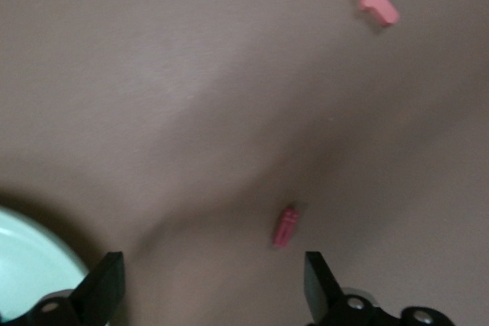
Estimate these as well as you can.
Tell me how far the end effector's fingertips are from the green plate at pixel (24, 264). I need it in centimeters. Roughly is fine.
Answer: 14
